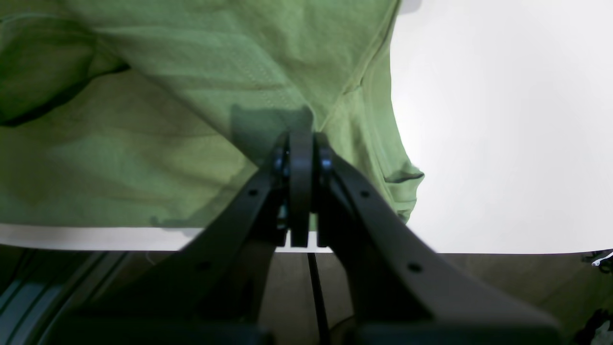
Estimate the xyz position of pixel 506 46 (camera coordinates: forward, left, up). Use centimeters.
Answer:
(17.5, -13.4, 8.5)

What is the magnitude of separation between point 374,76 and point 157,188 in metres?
0.162

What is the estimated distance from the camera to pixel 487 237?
0.791 ft

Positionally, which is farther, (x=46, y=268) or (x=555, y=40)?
(x=46, y=268)

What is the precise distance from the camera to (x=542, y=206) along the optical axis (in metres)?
0.235

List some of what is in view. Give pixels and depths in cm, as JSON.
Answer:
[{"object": "cloth", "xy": [168, 143], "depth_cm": 17.0}]

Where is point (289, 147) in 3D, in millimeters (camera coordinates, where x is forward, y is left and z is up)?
(97, 6, 9)

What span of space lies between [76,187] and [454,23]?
0.885ft

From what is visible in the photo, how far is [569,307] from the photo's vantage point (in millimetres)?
1653

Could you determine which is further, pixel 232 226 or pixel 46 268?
pixel 46 268

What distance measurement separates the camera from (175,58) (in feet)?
0.433

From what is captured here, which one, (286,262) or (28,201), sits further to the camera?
(286,262)

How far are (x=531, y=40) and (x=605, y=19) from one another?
57 mm

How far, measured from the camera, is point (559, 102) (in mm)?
196

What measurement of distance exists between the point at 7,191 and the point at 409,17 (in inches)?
11.20

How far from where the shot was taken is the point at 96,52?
0.143 meters

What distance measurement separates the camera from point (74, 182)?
0.567ft

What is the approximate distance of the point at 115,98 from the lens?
15.7 cm
